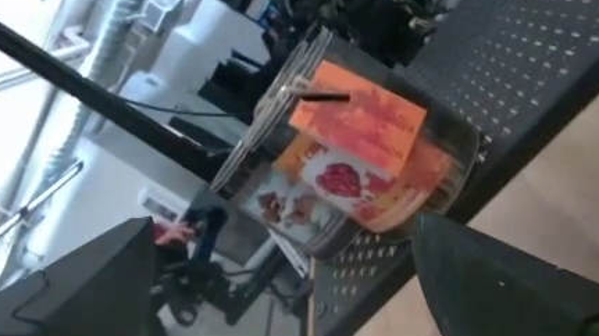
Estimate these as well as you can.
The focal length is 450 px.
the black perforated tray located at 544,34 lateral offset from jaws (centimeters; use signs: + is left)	-13.7
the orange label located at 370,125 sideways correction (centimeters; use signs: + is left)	-4.4
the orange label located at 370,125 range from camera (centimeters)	19.7
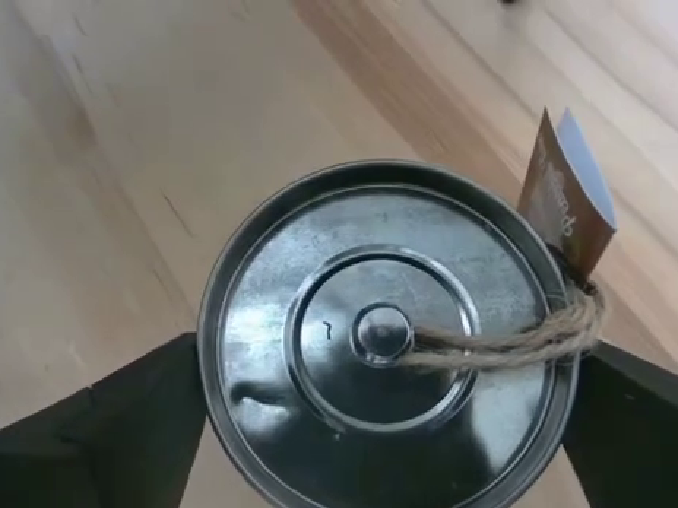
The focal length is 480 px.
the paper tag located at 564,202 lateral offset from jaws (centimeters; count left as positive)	-3.8
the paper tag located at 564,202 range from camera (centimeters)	9.7
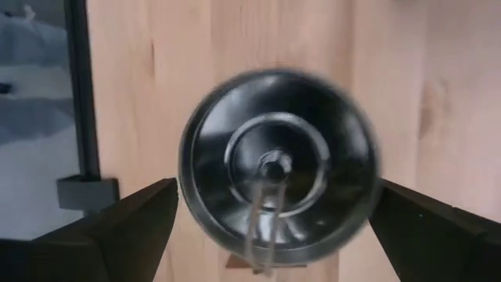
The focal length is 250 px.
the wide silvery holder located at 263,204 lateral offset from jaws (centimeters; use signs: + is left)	+0.4
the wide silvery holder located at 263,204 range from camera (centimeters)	11.2
